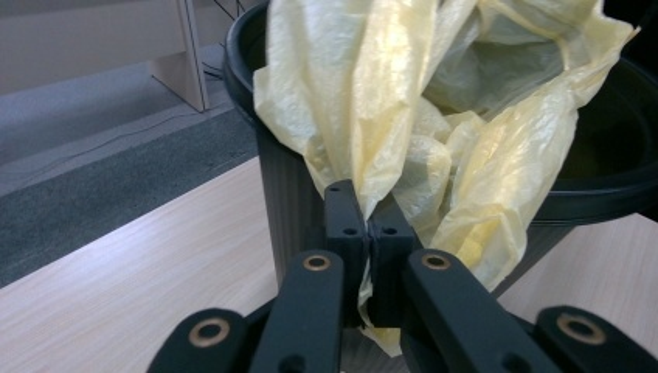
distance from camera to the point at (194, 163)?
a. 991 mm
b. 1453 mm
b
Checking: how far is the point at (159, 174) from my camera right now?
a. 1386 mm
b. 776 mm
a
which one closer to camera, the point at (233, 39) or the point at (317, 275)?
a. the point at (317, 275)
b. the point at (233, 39)
a
The point at (551, 167) is how far from the camera?
a. 154 mm
b. 99 mm
b
For the point at (604, 294) and the point at (592, 181), whose distance to the camera is larger?
a. the point at (604, 294)
b. the point at (592, 181)
a
How far would I have to move to get from the point at (194, 163) to the point at (159, 174) in a straight line?
a. 216 mm
b. 148 mm
b
